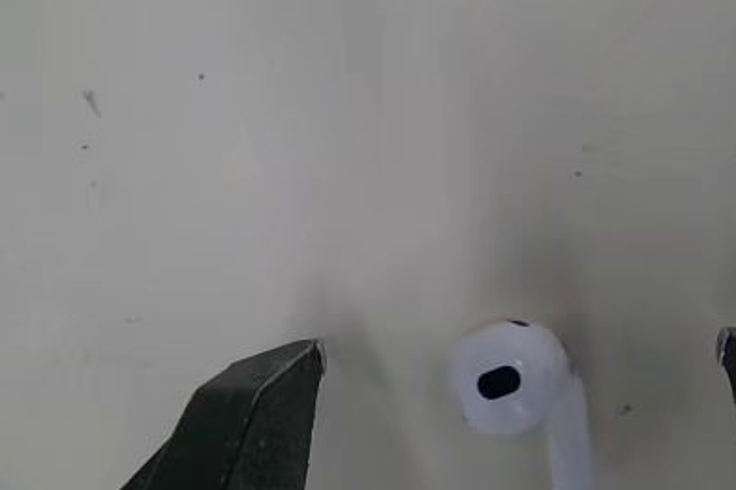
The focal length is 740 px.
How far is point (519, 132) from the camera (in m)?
0.10
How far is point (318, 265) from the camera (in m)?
0.10
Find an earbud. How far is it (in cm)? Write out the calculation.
Position in the image: (513, 378)
Edge pixels: (488, 434), (582, 387)
Apparent span = √((582 − 488)² + (434 − 387)²) = 105 px
Real span ≈ 1.5 cm
Depth = focal length × real span / apparent span = 740 × 1.5 / 105 = 10.6 cm
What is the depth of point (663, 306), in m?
0.10
